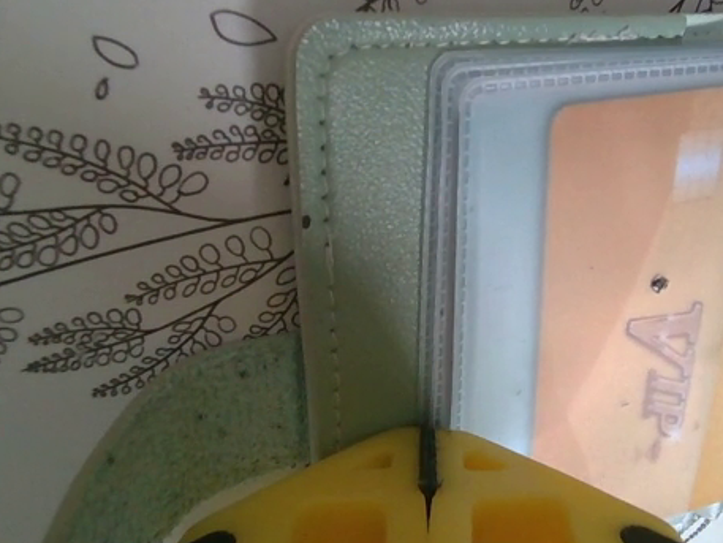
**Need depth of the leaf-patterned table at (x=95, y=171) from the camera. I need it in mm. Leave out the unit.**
68

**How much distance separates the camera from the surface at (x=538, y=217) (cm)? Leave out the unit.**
8.3

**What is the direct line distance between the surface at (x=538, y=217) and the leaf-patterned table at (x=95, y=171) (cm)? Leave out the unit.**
5.5

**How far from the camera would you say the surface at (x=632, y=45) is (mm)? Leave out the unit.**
81

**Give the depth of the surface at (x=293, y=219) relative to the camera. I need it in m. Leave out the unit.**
0.077

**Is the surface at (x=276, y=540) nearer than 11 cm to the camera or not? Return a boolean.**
True

